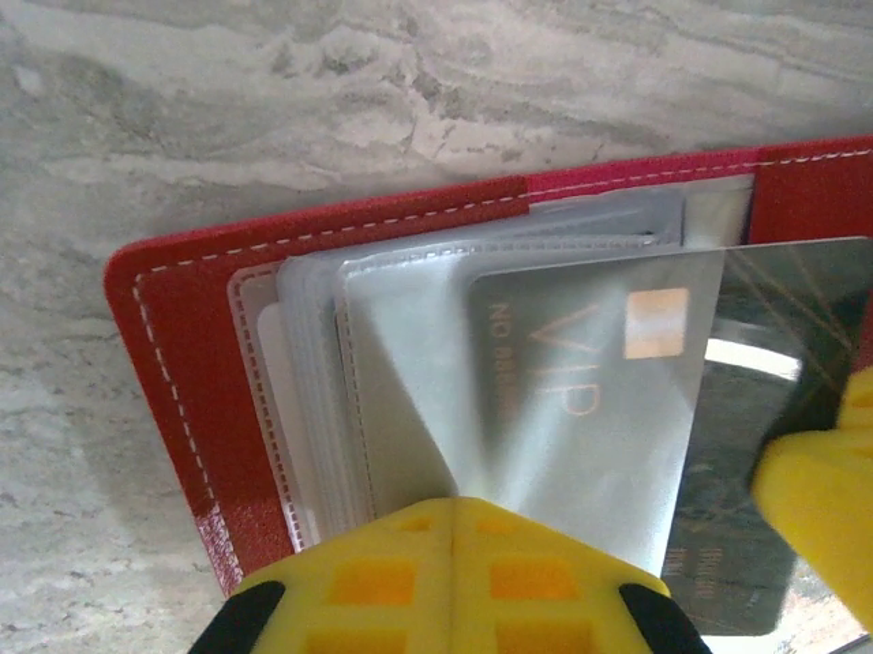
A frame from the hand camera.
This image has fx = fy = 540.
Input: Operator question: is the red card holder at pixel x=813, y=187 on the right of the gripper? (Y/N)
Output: Y.
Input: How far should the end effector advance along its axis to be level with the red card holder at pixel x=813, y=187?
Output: 29 mm.
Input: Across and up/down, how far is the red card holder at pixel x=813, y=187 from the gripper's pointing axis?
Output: 65 mm to the right / 53 mm up.
